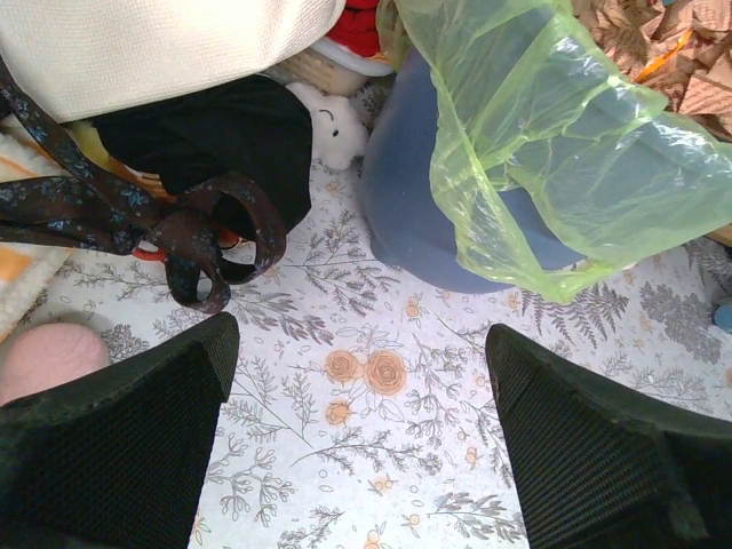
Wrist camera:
<question>camera-relative depth of the trash bag seen at 626,180 versus the pale floral table cover seen at 359,440: farther or closer?</question>
<answer>Closer</answer>
<question>Across the image, toward the pale floral table cover seen at 359,440, which way does the trash bag seen at 626,180 need to go? Left or right?</question>
<answer>Left</answer>
<question>Which way in the image, up or down, should the robot move the trash bag seen at 626,180 to put it at the pale floral table cover seen at 359,440?</question>
<answer>Down</answer>
